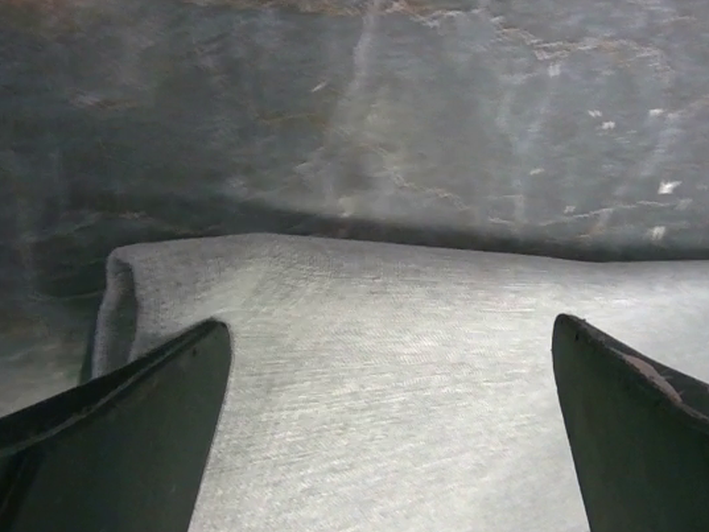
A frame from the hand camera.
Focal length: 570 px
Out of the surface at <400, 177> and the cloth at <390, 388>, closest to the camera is the surface at <400, 177>.
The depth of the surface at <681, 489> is 0.080 meters.
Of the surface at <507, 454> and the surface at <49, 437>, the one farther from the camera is the surface at <507, 454>.
